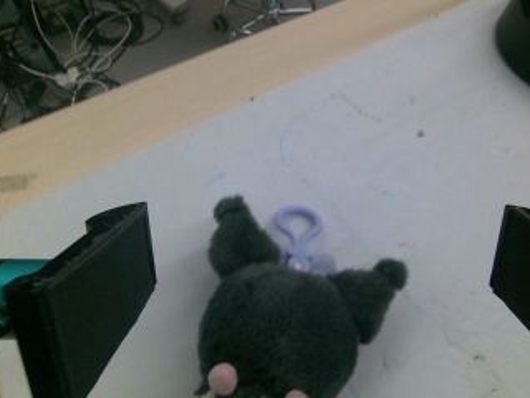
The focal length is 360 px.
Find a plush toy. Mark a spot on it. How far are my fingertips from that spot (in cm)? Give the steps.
Where the fingertips would meet: pixel (317, 222), depth ≈ 11.4 cm
Plush toy: pixel (290, 319), depth ≈ 13.2 cm
Forward = object depth - fingertip depth = 13.2 - 11.4 = 1.8 cm
Right of the fingertips ≈ -0.8 cm
Down from the fingertips ≈ 3.7 cm
Total distance = √(forward² + right² + down²) = √(1.8² + (-0.8)² + 3.7²) = 4.2 cm
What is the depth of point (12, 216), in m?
0.205
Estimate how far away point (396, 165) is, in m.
0.235
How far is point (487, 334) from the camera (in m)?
0.183
